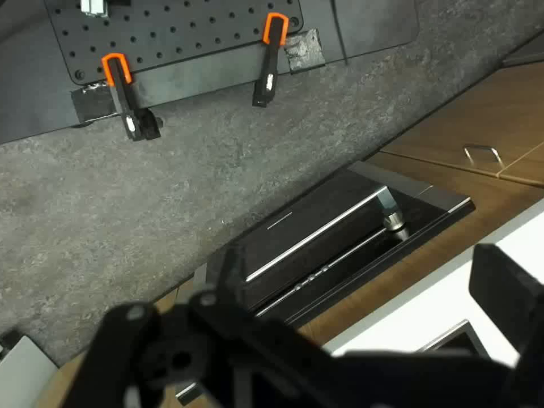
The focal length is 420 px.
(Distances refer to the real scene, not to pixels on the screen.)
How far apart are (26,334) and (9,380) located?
24.2 cm

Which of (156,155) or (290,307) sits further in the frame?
(156,155)

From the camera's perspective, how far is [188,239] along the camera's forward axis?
4.667ft

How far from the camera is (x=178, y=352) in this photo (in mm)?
113

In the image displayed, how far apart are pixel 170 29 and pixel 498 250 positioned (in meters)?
0.47

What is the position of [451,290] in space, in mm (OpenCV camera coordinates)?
(238, 114, 547)

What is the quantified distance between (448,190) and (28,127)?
0.64m

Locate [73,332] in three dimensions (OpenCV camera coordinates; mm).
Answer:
(-688, 445, 1448)

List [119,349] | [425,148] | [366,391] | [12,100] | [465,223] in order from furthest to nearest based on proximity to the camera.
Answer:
[425,148], [465,223], [12,100], [119,349], [366,391]

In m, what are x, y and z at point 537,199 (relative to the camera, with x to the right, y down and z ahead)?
(0.368, -0.007, 0.572)

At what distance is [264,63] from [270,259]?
0.47 metres

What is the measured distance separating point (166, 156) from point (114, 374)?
1.31 meters

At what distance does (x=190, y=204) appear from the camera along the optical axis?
1393mm

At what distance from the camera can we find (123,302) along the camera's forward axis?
144.9cm

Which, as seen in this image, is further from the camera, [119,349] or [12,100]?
[12,100]

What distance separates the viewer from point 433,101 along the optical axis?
4.413 ft

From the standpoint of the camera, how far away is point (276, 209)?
141.3cm

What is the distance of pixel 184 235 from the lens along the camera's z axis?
1417 millimetres

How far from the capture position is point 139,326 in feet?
0.34

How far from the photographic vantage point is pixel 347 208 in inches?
34.00

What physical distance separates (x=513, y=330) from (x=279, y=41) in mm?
449

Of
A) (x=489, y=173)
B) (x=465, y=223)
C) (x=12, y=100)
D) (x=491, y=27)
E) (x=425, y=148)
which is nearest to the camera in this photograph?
(x=12, y=100)

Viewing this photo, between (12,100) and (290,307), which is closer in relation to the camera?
(12,100)
